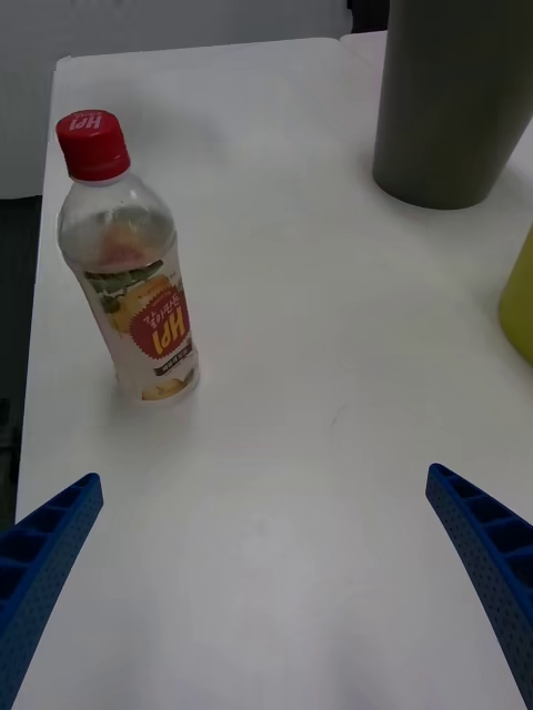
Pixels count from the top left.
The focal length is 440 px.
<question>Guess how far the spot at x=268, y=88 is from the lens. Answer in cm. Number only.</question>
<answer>76.5</answer>
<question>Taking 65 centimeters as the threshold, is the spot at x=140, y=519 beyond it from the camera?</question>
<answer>no</answer>
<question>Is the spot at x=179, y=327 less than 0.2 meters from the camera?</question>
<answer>no</answer>
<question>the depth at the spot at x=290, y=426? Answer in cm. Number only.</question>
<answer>34.2</answer>
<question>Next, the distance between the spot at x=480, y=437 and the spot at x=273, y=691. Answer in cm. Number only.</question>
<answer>22.7</answer>
